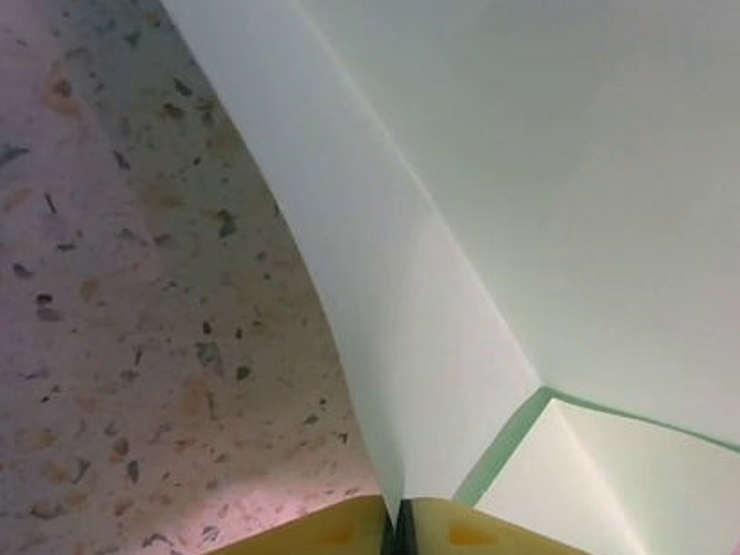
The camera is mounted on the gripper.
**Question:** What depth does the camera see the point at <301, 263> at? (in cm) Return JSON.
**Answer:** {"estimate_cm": 10.3}

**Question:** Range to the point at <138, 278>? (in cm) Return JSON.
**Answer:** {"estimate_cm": 9.1}

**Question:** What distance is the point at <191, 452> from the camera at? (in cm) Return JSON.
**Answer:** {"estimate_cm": 9.9}

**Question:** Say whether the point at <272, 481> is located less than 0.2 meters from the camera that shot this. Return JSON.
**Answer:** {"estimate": true}

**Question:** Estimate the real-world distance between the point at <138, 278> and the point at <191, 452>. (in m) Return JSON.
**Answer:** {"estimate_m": 0.026}

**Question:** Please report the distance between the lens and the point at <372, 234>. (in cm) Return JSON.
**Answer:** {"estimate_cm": 10.5}

